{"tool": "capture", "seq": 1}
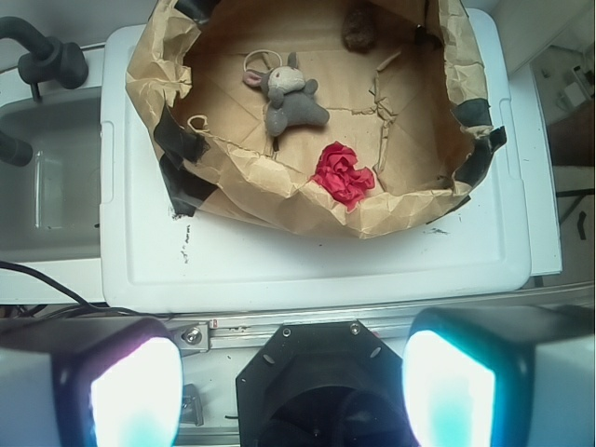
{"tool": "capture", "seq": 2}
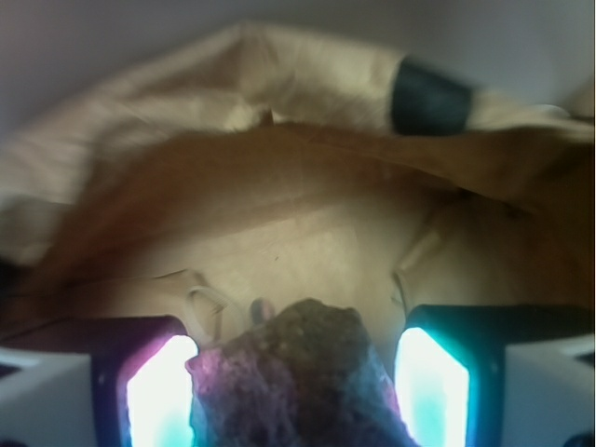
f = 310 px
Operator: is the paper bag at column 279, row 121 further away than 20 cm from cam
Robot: No.
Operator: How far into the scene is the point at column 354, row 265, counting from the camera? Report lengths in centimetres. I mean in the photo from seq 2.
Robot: 16.1
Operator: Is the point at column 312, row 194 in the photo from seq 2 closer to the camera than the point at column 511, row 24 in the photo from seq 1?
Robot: Yes.
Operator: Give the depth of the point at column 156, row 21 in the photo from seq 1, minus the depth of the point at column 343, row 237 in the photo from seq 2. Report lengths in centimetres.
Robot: 3.6
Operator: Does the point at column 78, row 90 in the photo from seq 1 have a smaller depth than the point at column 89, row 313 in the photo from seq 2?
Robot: No.
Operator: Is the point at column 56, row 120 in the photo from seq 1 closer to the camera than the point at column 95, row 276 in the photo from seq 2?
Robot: No.
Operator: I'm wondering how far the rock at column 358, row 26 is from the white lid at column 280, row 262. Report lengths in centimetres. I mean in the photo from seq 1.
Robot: 23.1
